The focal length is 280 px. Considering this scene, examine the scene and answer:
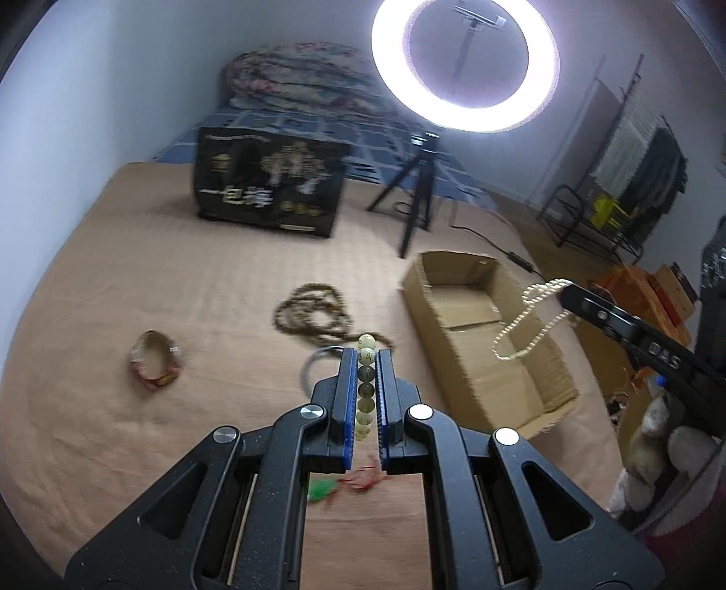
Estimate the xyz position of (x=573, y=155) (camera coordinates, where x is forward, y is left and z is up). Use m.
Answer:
(1.583, -1.677, 1.043)

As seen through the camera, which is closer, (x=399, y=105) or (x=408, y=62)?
(x=408, y=62)

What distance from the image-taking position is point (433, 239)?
51.4 cm

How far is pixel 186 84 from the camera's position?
21.18 inches

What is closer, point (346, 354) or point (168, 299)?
point (346, 354)

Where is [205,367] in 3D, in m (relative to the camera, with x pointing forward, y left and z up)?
(0.241, 0.160, -0.082)

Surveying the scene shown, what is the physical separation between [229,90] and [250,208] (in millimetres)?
868

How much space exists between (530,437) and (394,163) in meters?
0.777

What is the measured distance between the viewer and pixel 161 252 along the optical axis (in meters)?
0.315

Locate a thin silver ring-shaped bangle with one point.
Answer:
(313, 362)

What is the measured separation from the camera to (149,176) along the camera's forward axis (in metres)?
0.409

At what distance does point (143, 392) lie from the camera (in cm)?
19.7

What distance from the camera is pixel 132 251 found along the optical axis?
0.973 ft

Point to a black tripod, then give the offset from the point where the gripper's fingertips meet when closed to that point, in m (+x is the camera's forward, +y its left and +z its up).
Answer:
[425,172], offset (0.270, -0.095, 0.210)

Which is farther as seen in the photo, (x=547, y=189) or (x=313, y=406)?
(x=547, y=189)

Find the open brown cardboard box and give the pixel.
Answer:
(481, 336)

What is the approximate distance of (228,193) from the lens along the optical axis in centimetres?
36.1

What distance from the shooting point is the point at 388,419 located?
7.6 cm

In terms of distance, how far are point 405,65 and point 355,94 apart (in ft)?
2.580

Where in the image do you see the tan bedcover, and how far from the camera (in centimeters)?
(136, 253), 29.7 centimeters

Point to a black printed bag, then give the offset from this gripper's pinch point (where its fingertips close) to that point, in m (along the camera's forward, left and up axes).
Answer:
(272, 181), offset (0.234, 0.130, 0.184)

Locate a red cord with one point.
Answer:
[364, 478]

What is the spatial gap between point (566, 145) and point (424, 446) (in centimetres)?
240.5
